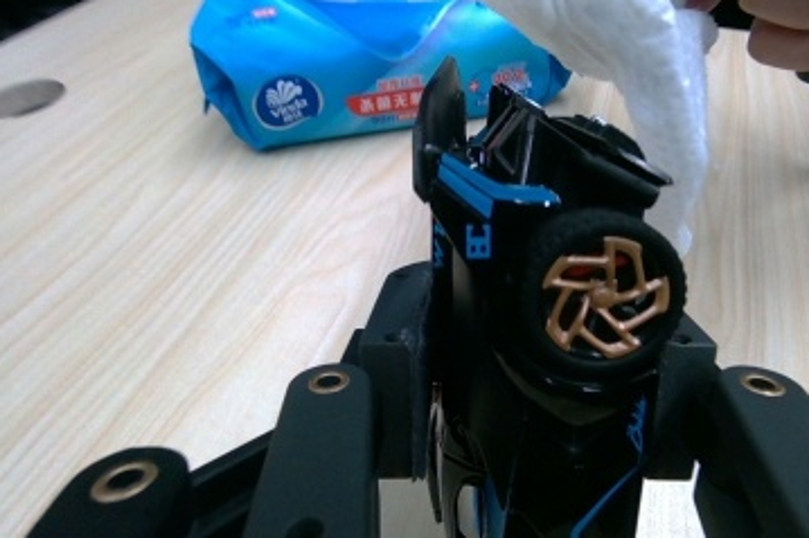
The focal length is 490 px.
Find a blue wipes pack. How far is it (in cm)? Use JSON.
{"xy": [316, 66], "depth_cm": 25.5}
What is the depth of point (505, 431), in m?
0.079
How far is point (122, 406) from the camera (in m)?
0.188
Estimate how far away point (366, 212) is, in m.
0.257
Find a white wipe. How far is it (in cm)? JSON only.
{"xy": [632, 41], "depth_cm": 9.6}
